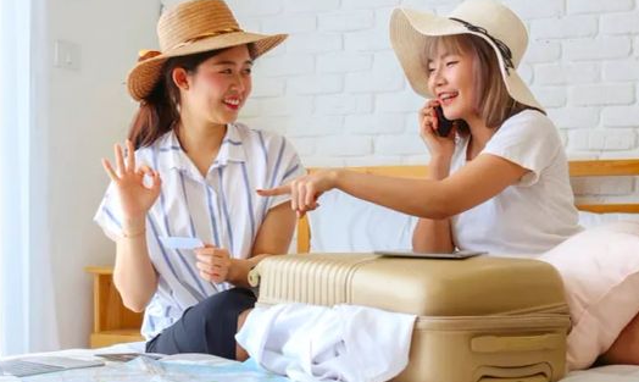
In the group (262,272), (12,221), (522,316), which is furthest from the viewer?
(12,221)

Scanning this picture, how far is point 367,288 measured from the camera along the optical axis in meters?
1.47

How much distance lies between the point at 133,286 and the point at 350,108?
1.59m

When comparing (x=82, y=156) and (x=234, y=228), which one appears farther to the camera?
(x=82, y=156)

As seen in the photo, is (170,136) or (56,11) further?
(56,11)

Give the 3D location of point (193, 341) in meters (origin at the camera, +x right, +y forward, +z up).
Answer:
(-0.21, 1.77, -0.25)

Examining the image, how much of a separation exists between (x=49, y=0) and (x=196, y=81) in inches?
48.9

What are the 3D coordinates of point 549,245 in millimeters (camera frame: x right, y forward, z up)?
(405, 1855, -97)

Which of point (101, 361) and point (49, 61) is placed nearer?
point (101, 361)

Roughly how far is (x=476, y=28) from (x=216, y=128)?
1.80 ft

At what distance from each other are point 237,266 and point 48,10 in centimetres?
150

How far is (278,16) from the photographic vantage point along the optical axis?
349cm

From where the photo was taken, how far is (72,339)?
3.19 m

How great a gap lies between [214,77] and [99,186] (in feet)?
4.62

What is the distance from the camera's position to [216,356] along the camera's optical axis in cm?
172

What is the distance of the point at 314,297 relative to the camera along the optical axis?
1.57 meters

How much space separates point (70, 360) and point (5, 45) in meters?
1.44

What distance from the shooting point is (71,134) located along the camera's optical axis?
3191 mm

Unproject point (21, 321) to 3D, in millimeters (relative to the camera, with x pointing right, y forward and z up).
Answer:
(-818, 2853, -358)

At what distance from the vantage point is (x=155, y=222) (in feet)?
6.51

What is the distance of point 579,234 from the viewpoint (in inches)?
67.8

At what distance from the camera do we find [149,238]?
198 centimetres

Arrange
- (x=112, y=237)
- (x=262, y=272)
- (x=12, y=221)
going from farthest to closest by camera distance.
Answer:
(x=12, y=221) > (x=112, y=237) > (x=262, y=272)
